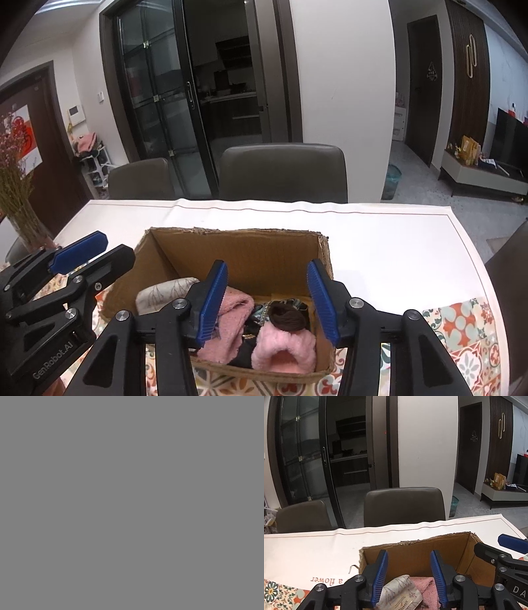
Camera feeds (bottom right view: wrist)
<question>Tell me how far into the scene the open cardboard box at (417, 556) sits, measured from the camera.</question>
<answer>Roughly 10.0 inches.</answer>
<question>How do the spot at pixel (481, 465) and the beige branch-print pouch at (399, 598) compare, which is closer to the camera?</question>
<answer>The closer one is the beige branch-print pouch at (399, 598).</answer>
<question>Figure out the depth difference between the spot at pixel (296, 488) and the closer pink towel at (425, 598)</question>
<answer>44.5 inches, approximately.</answer>
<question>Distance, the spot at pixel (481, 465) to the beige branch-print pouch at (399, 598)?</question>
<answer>109.1 inches</answer>
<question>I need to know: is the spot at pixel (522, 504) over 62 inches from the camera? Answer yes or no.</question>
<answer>yes</answer>
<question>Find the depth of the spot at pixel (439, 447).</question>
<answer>46.2 inches.</answer>
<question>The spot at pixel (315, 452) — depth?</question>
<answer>Roughly 47.0 inches.</answer>
